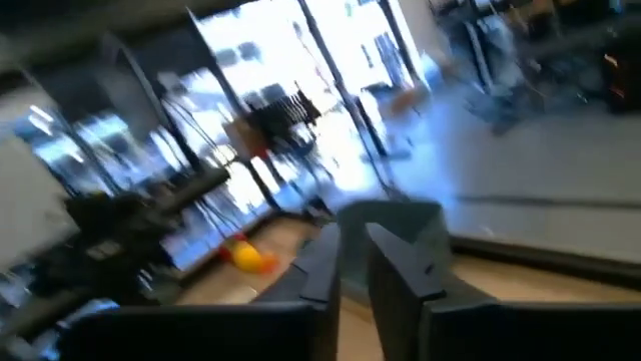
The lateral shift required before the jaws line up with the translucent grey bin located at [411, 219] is eleven centimetres right.
